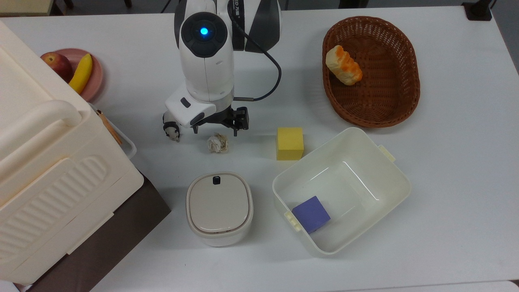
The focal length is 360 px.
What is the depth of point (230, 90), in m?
0.650
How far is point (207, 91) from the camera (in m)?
0.618
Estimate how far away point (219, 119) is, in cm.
73.2
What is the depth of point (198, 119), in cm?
66.5
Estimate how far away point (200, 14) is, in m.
0.545
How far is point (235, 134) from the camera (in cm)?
84.7
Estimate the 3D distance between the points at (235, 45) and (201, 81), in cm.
10.1
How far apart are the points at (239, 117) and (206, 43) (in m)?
0.260
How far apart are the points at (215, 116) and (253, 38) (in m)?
0.175
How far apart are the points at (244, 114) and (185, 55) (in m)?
0.244
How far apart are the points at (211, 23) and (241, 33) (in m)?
0.080
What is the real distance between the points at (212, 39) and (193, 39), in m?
0.029
